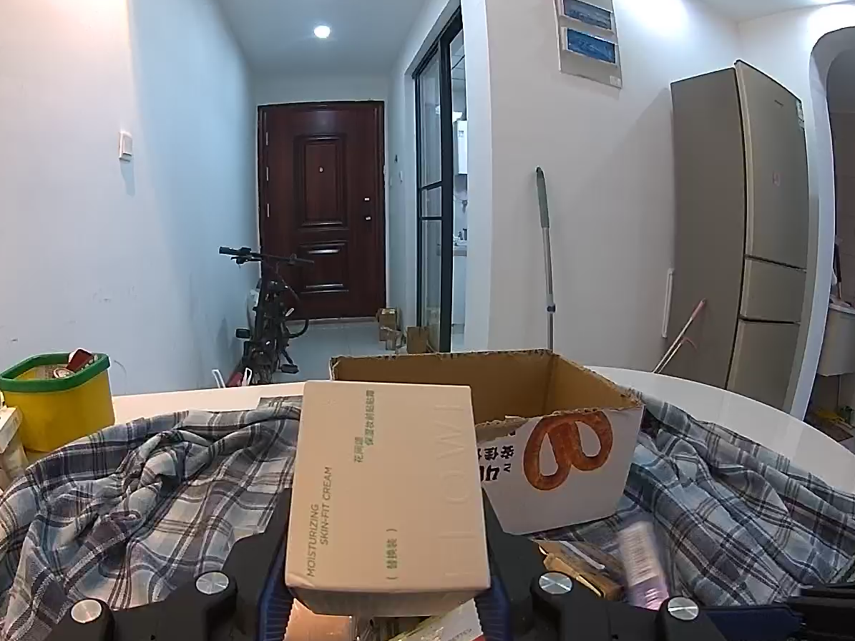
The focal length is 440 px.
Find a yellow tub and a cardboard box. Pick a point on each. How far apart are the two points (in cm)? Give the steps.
Yellow tub: pixel (63, 410), depth ≈ 36.9 cm
Cardboard box: pixel (385, 520), depth ≈ 8.7 cm
Difference across the image ≈ 33.2 cm
Depth difference = 36.9 - 8.7 = 28.2 cm
Total distance = sqrt(difference across the image^2 + depth difference^2) = sqrt(33.2^2 + 28.2^2) = 43.6 cm
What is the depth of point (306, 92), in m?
3.420
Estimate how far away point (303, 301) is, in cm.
416.1
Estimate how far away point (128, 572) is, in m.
0.236
